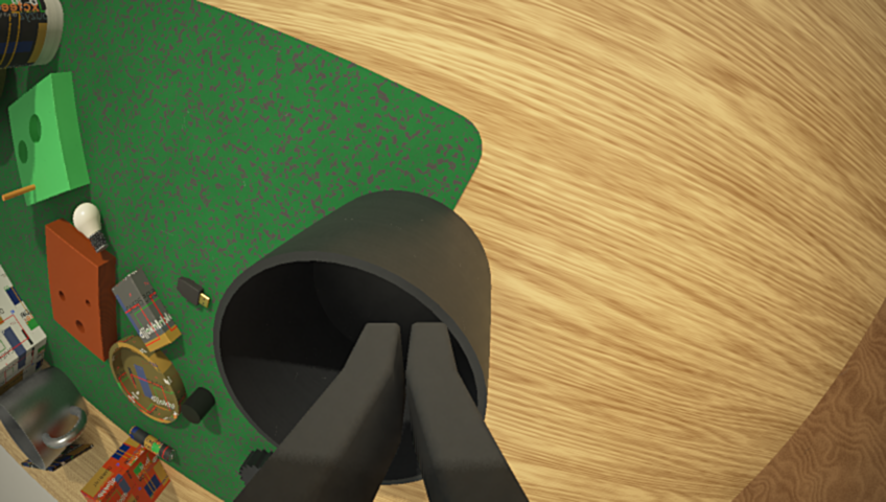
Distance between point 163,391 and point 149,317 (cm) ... 8.6 cm
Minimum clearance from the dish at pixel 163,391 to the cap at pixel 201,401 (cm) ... 1.1 cm
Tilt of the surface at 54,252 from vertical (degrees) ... 90 deg
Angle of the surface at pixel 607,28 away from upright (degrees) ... 90 deg
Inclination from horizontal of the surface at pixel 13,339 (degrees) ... 90 deg
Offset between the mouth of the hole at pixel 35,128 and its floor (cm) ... 0.8 cm
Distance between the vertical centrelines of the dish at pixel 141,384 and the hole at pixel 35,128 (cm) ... 21.2 cm
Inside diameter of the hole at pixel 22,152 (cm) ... 1.9 cm
